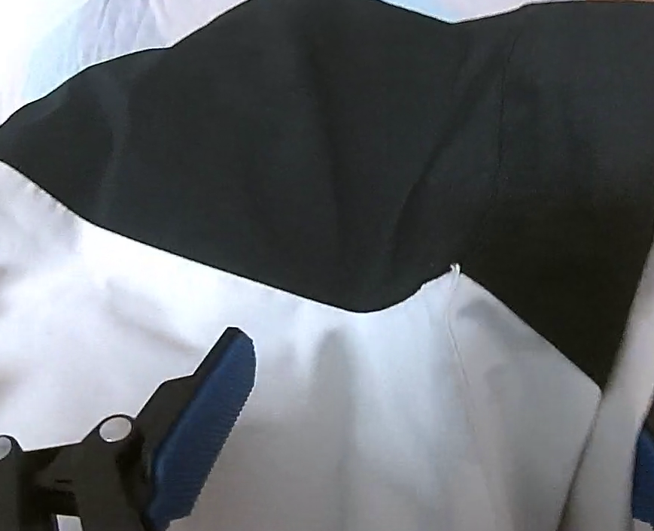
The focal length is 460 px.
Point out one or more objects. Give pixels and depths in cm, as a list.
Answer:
- sheet [92,29]: 63.6 cm

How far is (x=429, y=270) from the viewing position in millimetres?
142

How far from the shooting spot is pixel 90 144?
0.585ft

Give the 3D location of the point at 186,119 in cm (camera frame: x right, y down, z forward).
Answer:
(-6.0, -5.9, 18.2)

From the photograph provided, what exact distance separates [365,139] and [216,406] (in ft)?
0.383

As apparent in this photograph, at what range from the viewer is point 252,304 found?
0.159m

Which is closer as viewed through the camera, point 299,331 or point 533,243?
point 533,243

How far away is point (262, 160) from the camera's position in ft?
0.568

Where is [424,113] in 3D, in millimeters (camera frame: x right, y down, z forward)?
(37, -59, 171)

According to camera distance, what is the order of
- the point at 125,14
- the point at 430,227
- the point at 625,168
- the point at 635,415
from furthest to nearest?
the point at 125,14, the point at 430,227, the point at 625,168, the point at 635,415

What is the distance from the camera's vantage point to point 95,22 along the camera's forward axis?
0.642 m

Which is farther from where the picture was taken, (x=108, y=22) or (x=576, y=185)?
(x=108, y=22)

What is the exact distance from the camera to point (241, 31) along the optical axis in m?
0.204

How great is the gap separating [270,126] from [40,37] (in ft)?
2.819

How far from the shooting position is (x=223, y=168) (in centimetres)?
17.2

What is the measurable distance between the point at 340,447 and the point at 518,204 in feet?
0.300

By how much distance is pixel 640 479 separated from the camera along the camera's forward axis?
0.214 feet

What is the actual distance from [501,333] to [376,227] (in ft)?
0.201
